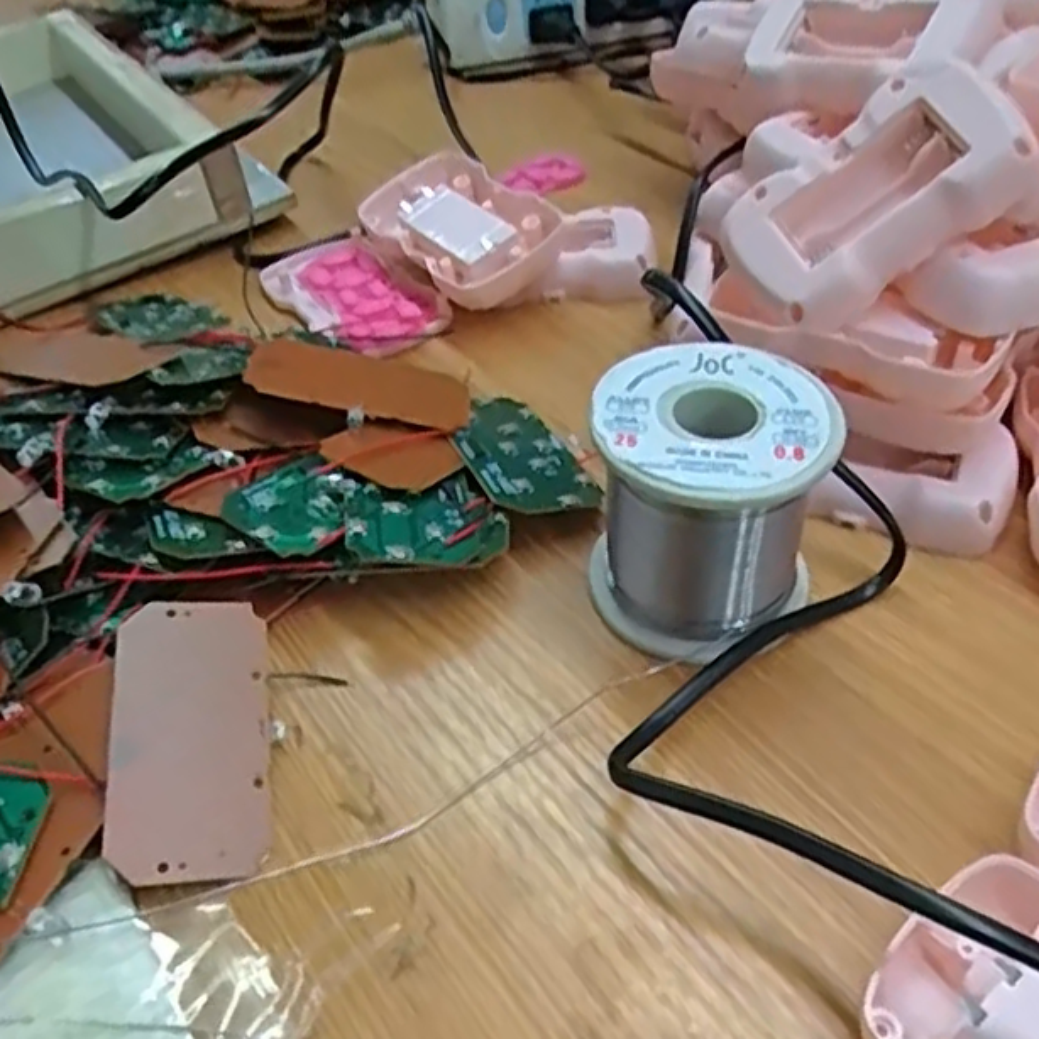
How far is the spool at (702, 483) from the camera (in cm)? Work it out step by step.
Opposite edges: (704, 342), (704, 664)
Real size ≈ 8.8 cm
Size in the image = 664 - 342 = 322 px
Focal length ≈ 1000 px
Distance = focal length * real size / size in the image = 1000 * 8.8 / 322 = 27.3 cm
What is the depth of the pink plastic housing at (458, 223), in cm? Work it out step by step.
Opposite edges: (387, 180), (530, 295)
Real size ≈ 7.6 cm
Size in the image = sqrt((530 - 387)^2 + (295 - 180)^2) = 184 px
Distance = focal length * real size / size in the image = 1000 * 7.6 / 184 = 41.3 cm
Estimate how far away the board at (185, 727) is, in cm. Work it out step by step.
Opposite edges: (187, 603), (185, 884)
Real size ≈ 7.1 cm
Size in the image = sqrt((187 - 185)^2 + (884 - 603)^2) = 281 px
Distance = focal length * real size / size in the image = 1000 * 7.1 / 281 = 25.3 cm
